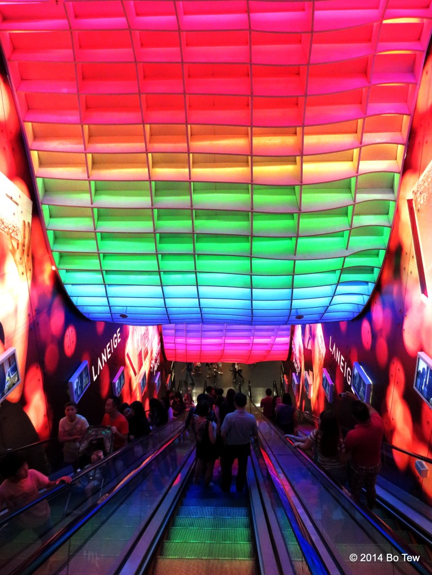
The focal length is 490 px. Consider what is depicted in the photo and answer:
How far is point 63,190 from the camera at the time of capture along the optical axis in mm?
9469

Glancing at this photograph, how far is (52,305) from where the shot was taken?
1047 cm

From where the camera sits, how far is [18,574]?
113 inches

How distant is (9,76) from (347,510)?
25.0 feet

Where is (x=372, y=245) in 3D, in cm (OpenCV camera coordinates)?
(323, -88, 1007)

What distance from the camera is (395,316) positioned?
9.38 meters

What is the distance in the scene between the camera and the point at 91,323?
1328 centimetres

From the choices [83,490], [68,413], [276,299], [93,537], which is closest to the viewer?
[93,537]

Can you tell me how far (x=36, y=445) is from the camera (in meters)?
6.88

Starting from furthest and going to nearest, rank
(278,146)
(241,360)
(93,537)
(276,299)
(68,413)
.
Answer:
(241,360)
(276,299)
(278,146)
(68,413)
(93,537)

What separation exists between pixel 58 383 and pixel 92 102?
5871mm

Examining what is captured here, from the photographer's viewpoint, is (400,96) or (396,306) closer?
(400,96)

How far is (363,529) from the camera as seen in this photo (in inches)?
149

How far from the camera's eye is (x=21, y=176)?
335 inches

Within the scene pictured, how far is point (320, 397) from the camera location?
16.6 m

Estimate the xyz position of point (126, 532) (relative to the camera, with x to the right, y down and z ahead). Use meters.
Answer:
(-0.79, 2.16, 4.30)

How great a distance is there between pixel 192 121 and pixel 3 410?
5487 mm

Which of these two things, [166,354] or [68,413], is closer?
[68,413]

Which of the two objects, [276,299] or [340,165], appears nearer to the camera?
[340,165]

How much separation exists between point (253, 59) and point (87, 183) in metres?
3.92

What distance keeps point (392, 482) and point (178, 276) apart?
262 inches

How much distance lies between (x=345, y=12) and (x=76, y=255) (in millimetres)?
7041

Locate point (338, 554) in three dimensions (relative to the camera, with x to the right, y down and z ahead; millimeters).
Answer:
(965, 2099, 3836)
